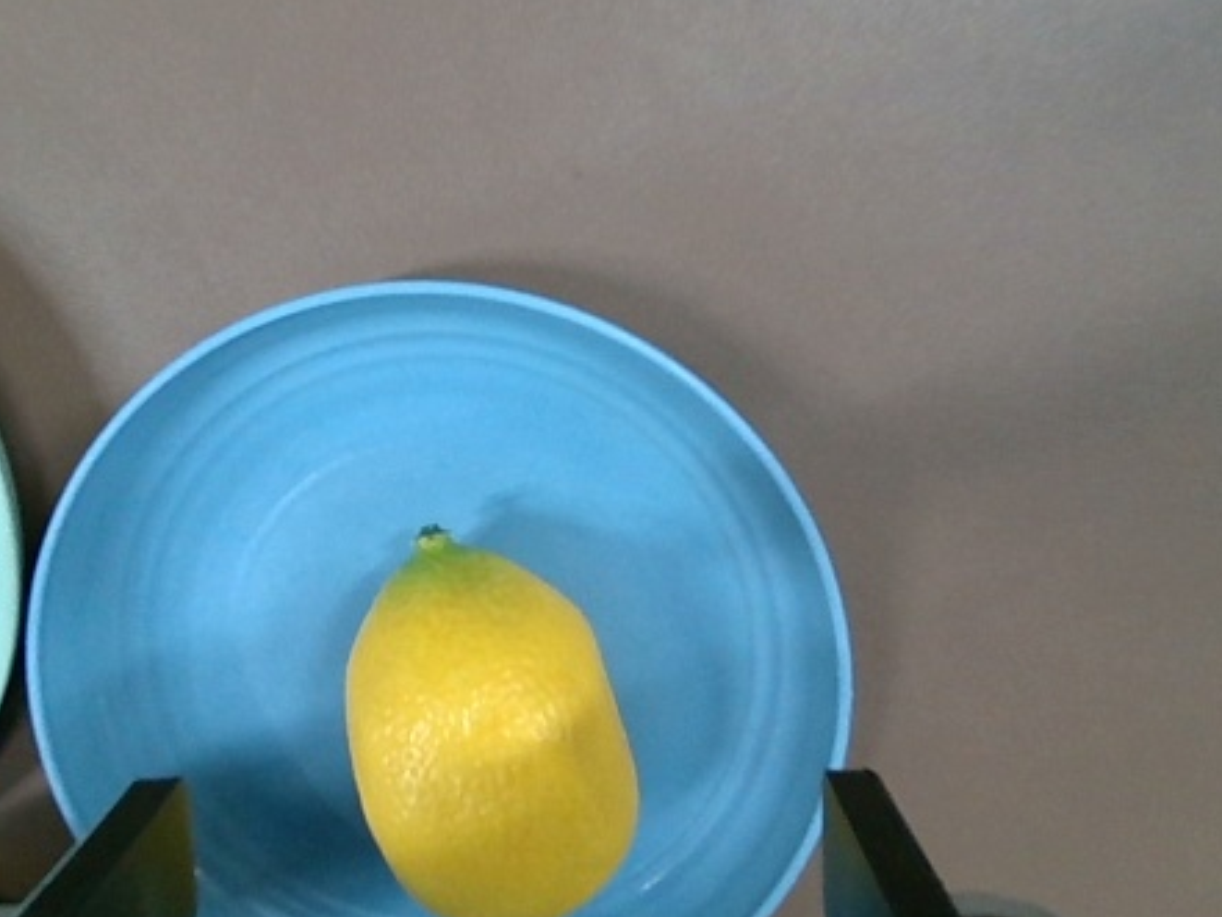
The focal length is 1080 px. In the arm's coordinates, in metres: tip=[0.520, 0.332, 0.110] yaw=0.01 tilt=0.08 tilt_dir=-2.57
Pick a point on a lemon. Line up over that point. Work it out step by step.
Lemon: pixel (494, 735)
Where the gripper would land: (550, 621)
Gap right in the image: about -0.011 m
Gap up in the image: about -0.018 m
Image right, in the arm's axes = (cos(yaw), sin(yaw)) = (cos(0.01), sin(0.01)) = (1.000, 0.010)
Image up, in the arm's axes = (-sin(yaw), cos(yaw)) = (-0.010, 1.000)
Move = gap right * image right + gap up * image up = -0.011 * (1.000, 0.010) + (-0.018) * (-0.010, 1.000) = (-0.011, -0.018) m
Target = tip + move = (0.520, 0.332) + (-0.011, -0.018) = (0.509, 0.314) m
Length of the move = sqrt((-0.011)^2 + (-0.018)^2) = 0.021 m
Lined up before the move (within 0.02 m)? 0.021 >= 0.02, so no
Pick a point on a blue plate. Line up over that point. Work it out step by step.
Blue plate: pixel (217, 563)
Where the gripper would land: (550, 621)
Gap right in the image: about -0.087 m
Gap up in the image: about 0.003 m
Image right, in the arm's axes = (cos(yaw), sin(yaw)) = (cos(0.01), sin(0.01)) = (1.000, 0.010)
Image up, in the arm's axes = (-sin(yaw), cos(yaw)) = (-0.010, 1.000)
Move = gap right * image right + gap up * image up = -0.087 * (1.000, 0.010) + 0.003 * (-0.010, 1.000) = (-0.087, 0.002) m
Target = tip + move = (0.520, 0.332) + (-0.087, 0.002) = (0.433, 0.334) m
Length of the move = sqrt((-0.087)^2 + 0.002^2) = 0.087 m
Lined up before the move (within 0.02 m)? 0.087 >= 0.02, so no
